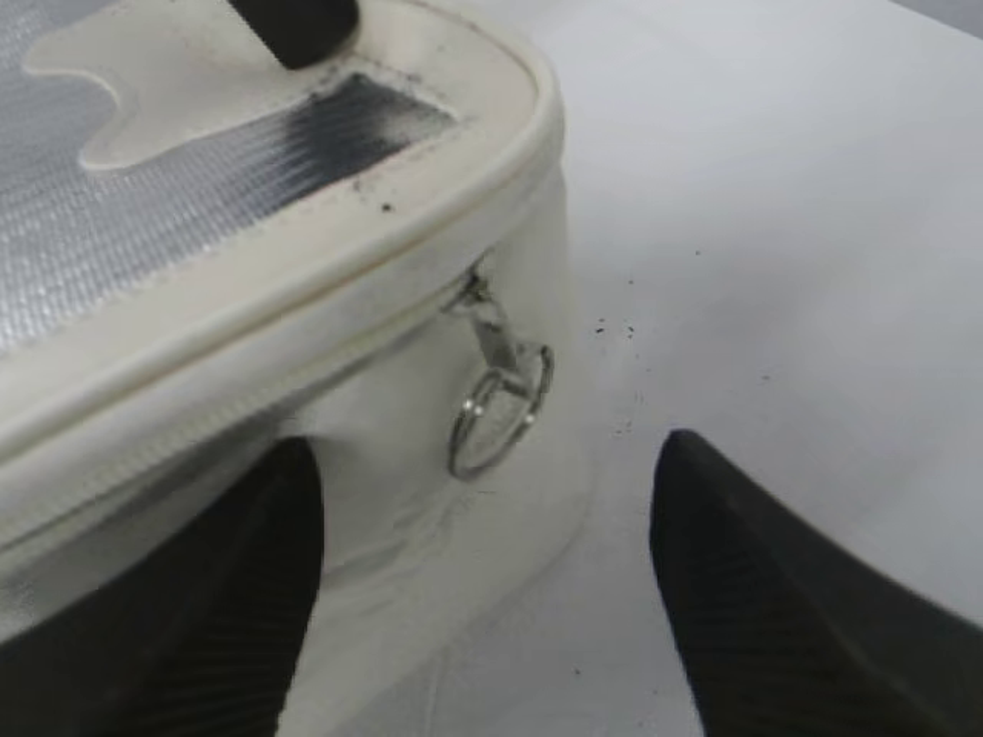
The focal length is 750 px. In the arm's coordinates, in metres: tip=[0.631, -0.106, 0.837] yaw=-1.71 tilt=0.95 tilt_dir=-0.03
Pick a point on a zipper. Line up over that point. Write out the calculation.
Zipper: at (232, 416)
Spot straight below the gripper: (539, 621)
Error right in the image: about -0.031 m
Error up in the image: about 0.004 m
Image right, in the arm's axes = (cos(yaw), sin(yaw)) = (cos(-1.71), sin(-1.71)) = (-0.139, -0.990)
Image up, in the arm's axes = (-sin(yaw), cos(yaw)) = (0.990, -0.139)
Move = error right * image right + error up * image up = -0.031 * (-0.139, -0.990) + 0.004 * (0.990, -0.139) = (0.008, 0.030) m
New position = tip + move = (0.631, -0.106) + (0.008, 0.030) = (0.639, -0.076) m
Distance to move = sqrt(0.008^2 + 0.030^2) = 0.031 m
Lined up before the move (within 0.02 m)? 0.031 >= 0.02, so no
